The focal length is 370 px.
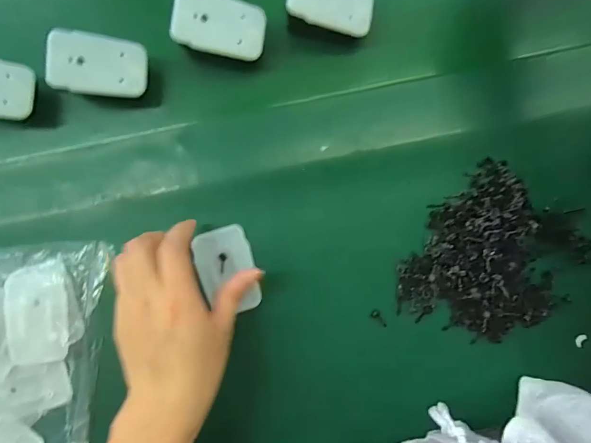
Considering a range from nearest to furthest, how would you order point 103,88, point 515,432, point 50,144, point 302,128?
point 515,432
point 103,88
point 50,144
point 302,128

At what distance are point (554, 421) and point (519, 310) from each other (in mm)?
83

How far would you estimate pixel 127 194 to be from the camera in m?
0.309

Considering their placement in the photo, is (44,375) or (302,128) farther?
(302,128)

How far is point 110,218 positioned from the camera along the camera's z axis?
307mm

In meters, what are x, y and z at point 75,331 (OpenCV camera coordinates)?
(-0.175, 0.087, 0.294)

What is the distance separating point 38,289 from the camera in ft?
0.947

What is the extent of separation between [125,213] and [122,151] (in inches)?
2.00

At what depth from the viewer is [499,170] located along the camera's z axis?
0.312 metres

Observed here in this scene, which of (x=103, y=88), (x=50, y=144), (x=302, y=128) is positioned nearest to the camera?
(x=103, y=88)

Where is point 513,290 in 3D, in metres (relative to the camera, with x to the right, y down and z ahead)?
(0.181, 0.057, 0.310)

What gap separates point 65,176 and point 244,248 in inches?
6.16

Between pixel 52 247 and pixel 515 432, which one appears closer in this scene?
pixel 515 432

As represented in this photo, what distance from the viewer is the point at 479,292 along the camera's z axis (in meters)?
0.306

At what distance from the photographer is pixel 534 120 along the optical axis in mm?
381

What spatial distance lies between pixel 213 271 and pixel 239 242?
0.032 metres

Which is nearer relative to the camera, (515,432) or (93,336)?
(515,432)

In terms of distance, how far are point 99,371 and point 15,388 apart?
6.6 centimetres

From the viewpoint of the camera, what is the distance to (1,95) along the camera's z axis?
0.283m

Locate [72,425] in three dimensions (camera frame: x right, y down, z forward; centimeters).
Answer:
(-17.5, 16.0, 28.9)

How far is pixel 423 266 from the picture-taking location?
1.004ft

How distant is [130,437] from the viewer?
8.94 inches
